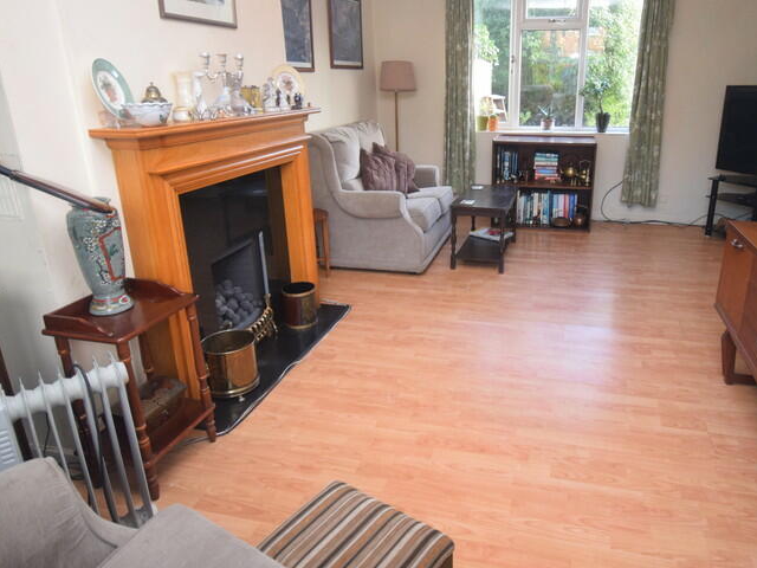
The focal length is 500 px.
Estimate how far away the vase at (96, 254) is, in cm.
171.4
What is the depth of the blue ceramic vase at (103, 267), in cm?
171.4
